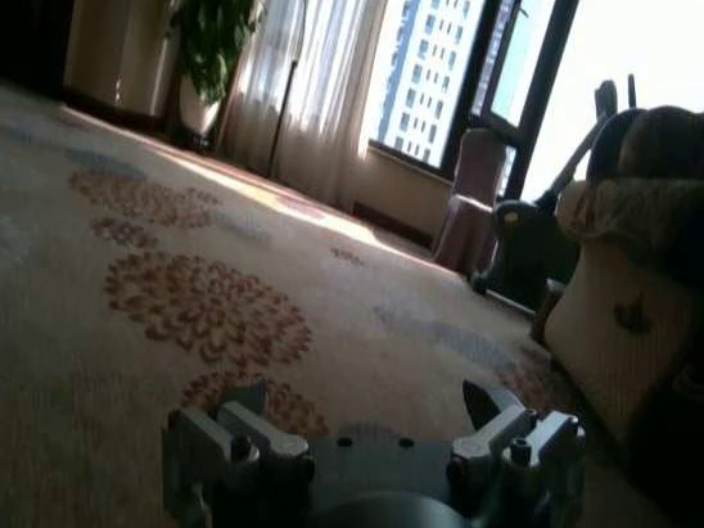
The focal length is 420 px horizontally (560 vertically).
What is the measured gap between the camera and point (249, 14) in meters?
3.27

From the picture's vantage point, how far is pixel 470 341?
1.78 meters

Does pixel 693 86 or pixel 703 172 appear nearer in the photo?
pixel 703 172

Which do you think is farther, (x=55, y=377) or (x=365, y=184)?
(x=365, y=184)

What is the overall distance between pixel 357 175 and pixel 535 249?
5.143ft

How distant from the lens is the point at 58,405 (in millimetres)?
642

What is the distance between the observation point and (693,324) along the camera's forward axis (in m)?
1.12

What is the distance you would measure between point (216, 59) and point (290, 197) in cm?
94.8

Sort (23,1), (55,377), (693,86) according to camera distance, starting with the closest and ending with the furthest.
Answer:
(55,377), (23,1), (693,86)

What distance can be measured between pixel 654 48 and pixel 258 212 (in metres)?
3.39

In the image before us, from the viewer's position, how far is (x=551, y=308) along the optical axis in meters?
2.13

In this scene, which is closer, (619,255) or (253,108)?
(619,255)

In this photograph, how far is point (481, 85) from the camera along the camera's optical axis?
12.026 ft

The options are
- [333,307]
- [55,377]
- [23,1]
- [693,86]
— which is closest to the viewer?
[55,377]

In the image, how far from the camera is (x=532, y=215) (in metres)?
2.75

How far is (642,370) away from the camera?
4.016 feet

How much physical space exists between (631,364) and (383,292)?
3.136 ft

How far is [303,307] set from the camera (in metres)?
1.38

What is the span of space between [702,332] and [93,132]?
2900 millimetres

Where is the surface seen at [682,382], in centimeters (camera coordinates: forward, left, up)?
(113.4, -88.4, -23.7)

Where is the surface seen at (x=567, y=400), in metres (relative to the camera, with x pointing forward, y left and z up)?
(1.614, -0.819, -0.389)

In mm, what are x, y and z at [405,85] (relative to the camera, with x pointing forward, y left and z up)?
(3761, -474, 1217)

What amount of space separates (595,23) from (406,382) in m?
3.44
